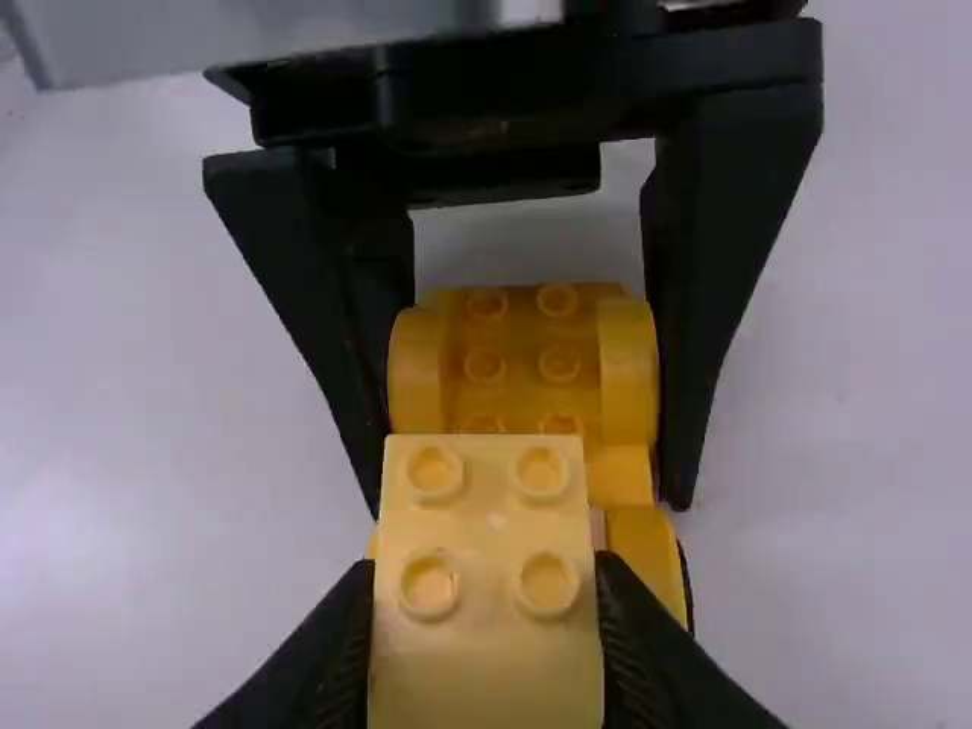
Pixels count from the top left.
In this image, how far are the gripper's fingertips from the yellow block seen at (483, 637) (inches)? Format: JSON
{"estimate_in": 0.5}
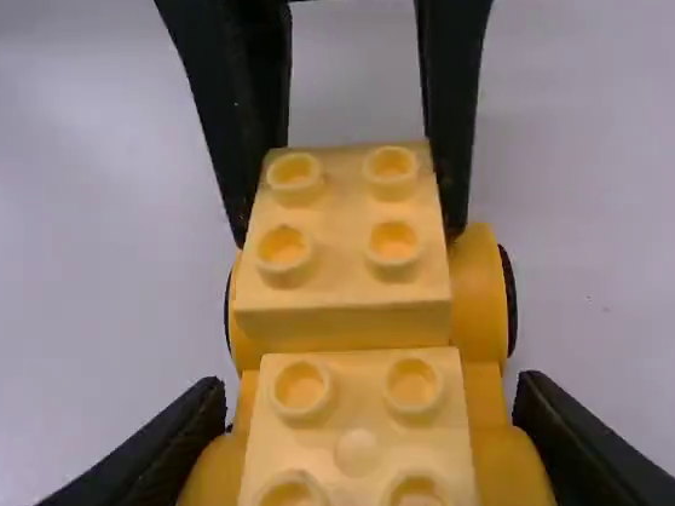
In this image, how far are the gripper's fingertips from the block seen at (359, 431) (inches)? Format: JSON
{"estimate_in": 1.1}
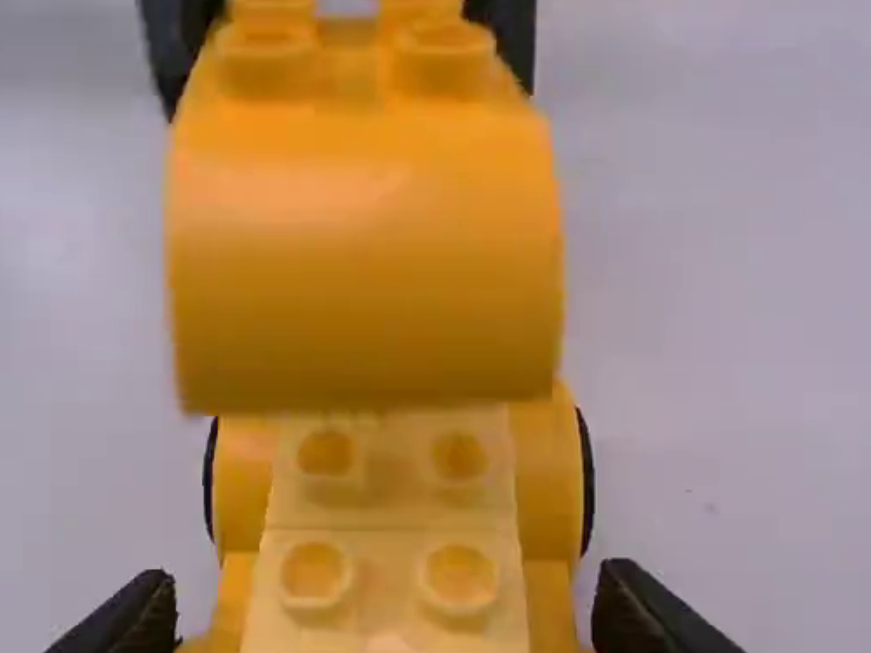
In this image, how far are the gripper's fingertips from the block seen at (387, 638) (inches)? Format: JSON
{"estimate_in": 0.9}
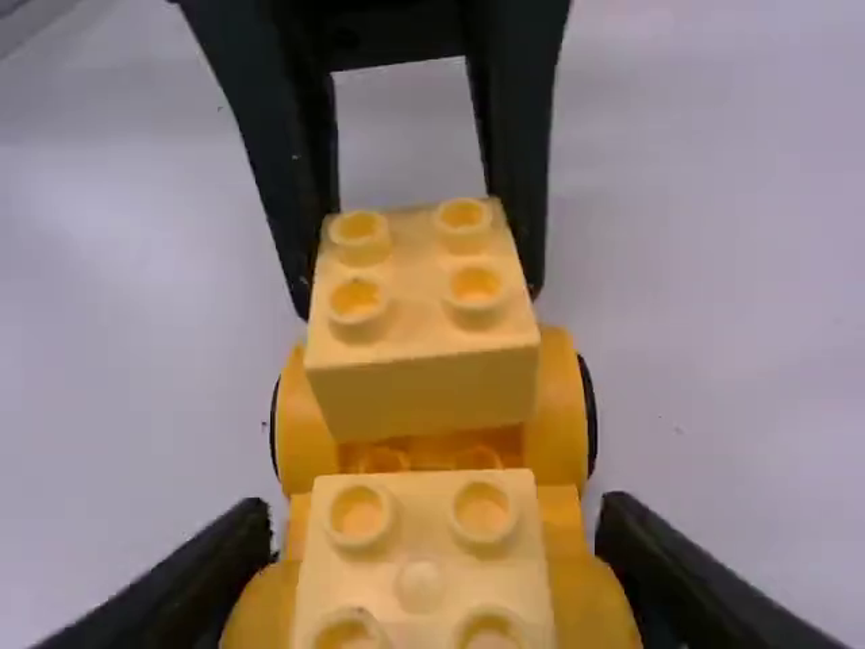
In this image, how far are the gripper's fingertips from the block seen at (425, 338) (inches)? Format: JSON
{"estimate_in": 1.6}
